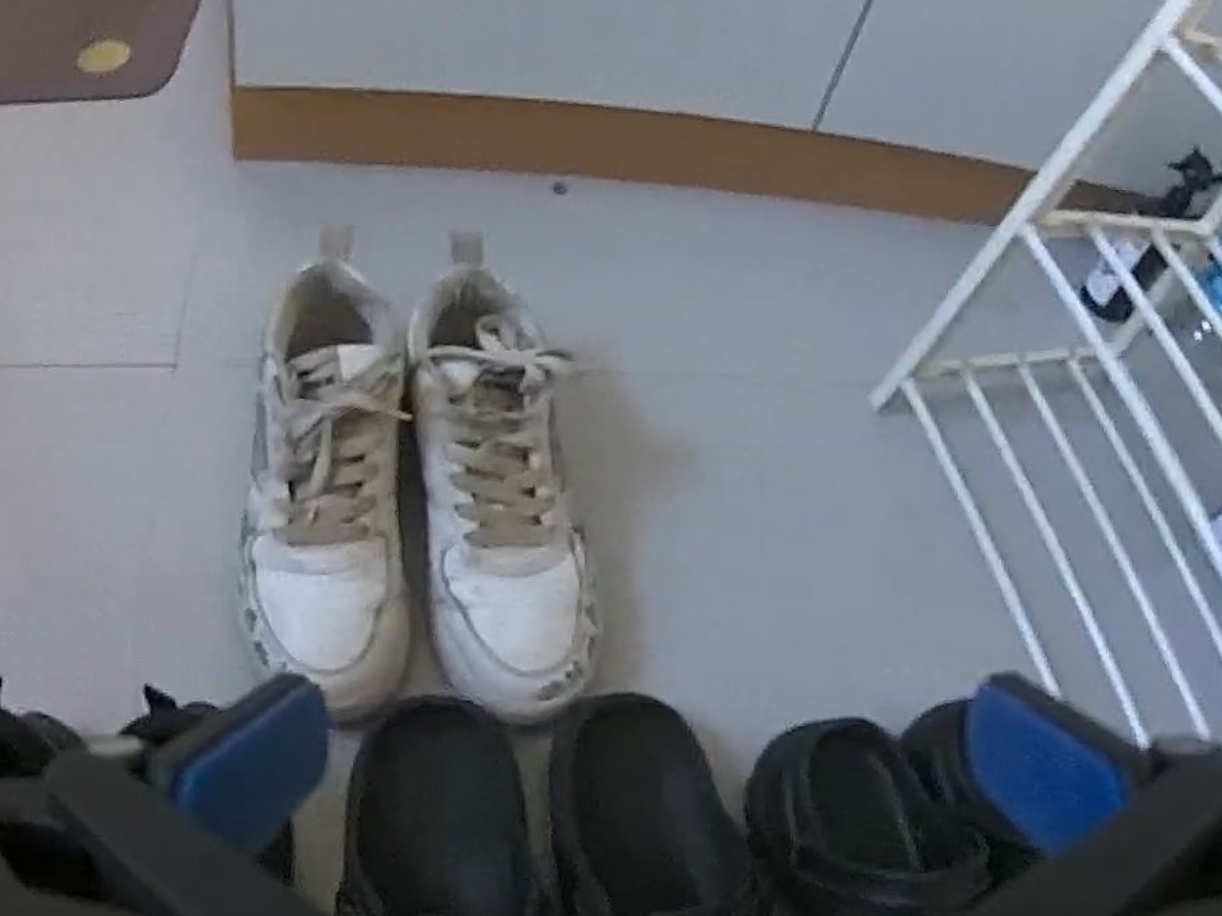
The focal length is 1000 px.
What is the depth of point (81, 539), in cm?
55.9
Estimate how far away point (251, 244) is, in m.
0.73
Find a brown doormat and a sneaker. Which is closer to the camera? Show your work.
Brown doormat: at (37, 4), depth ≈ 84.7 cm
Sneaker: at (508, 552), depth ≈ 56.5 cm
Depths: 56.5 < 84.7
Closer to the camera: sneaker
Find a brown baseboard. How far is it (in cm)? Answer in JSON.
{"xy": [352, 127], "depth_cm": 76.9}
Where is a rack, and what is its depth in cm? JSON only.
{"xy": [1093, 449], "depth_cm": 81.6}
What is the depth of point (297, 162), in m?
0.79
